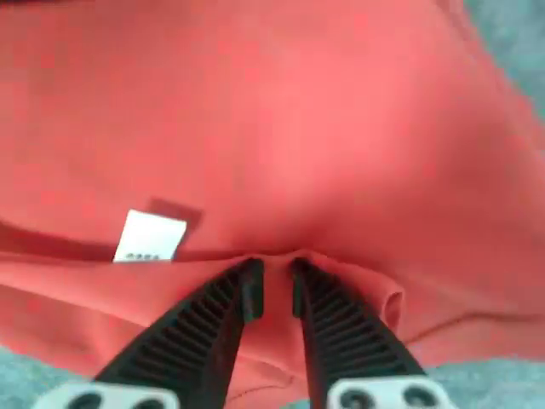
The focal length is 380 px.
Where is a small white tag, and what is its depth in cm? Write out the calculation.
Location: (150, 236)
Endpoints: (122, 235), (176, 247)
Size in the image = √((176 - 122)² + (247 - 235)²) = 55 px
Actual size ≈ 1.6 cm
Distance = focal length × actual size / size in the image = 380 × 1.6 / 55 = 11.1 cm
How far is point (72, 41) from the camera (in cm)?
10.0
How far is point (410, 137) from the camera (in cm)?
11.8
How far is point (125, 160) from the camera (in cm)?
11.3
